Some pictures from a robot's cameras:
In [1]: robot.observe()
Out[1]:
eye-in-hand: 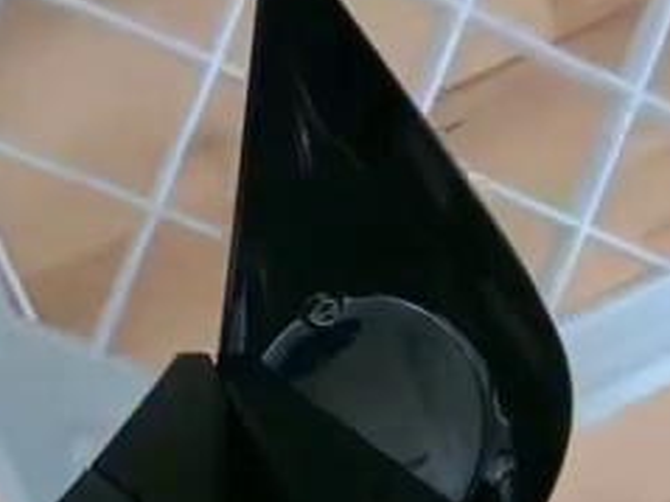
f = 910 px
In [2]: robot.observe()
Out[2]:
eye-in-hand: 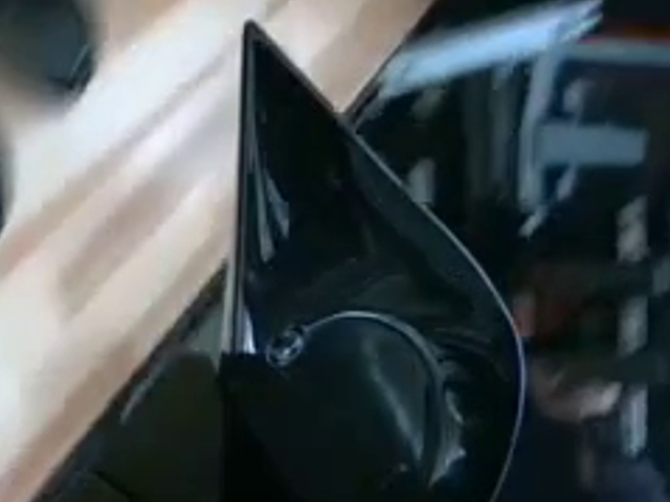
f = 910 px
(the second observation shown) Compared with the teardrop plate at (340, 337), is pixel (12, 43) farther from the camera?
yes
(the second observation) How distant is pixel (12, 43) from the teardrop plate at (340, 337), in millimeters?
238 millimeters
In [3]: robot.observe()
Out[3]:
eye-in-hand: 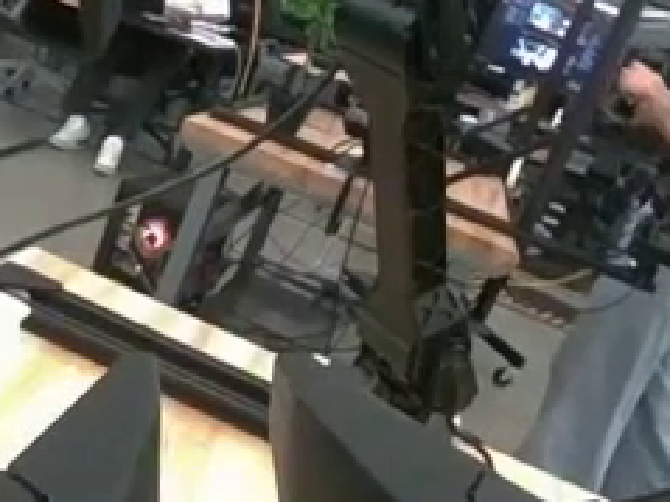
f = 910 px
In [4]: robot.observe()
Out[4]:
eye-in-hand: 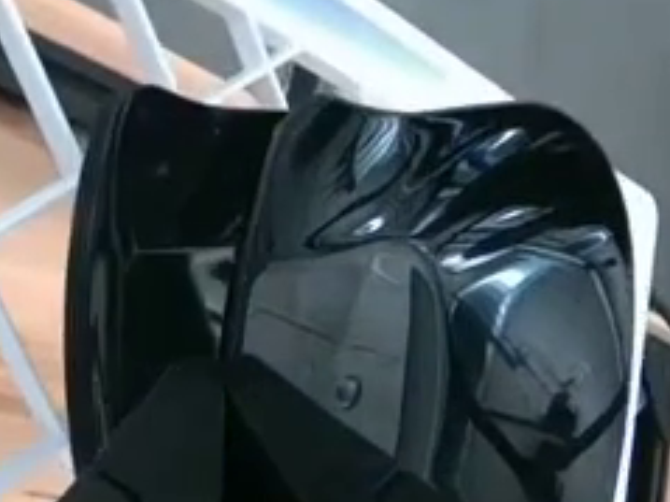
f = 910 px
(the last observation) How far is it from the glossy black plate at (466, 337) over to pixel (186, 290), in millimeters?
43 millimeters
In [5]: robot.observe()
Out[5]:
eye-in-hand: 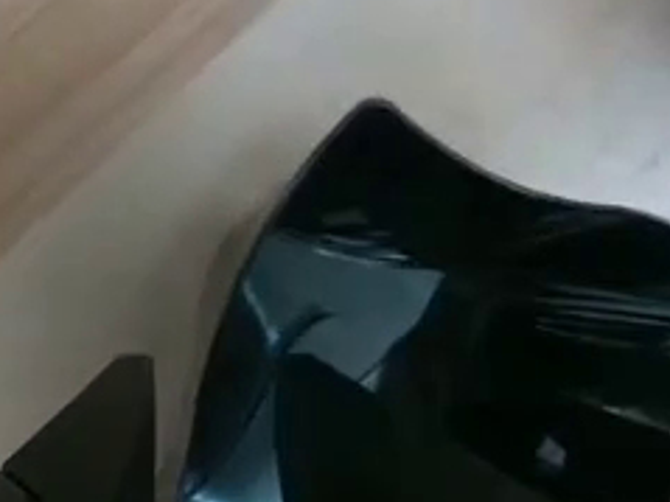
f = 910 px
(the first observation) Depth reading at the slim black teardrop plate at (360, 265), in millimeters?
119 millimeters
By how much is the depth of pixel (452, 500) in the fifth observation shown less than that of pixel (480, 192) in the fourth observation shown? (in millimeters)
71 millimeters
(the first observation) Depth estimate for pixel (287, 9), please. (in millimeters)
111 millimeters
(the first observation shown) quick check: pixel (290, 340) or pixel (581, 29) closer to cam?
pixel (290, 340)
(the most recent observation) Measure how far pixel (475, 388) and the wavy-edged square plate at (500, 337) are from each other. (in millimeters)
9 millimeters
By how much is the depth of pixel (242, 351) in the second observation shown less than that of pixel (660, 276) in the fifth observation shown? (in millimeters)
47 millimeters
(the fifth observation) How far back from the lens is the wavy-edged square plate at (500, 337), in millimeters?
158 millimeters
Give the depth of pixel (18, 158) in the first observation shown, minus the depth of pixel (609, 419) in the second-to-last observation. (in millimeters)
117 millimeters
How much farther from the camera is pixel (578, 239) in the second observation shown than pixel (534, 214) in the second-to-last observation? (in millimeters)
615 millimeters
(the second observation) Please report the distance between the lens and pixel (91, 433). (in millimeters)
401 millimeters
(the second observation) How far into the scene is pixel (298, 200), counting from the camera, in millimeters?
117 millimeters
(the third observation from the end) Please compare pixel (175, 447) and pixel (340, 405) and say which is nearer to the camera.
pixel (340, 405)
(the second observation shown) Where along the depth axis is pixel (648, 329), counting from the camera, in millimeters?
687 millimeters
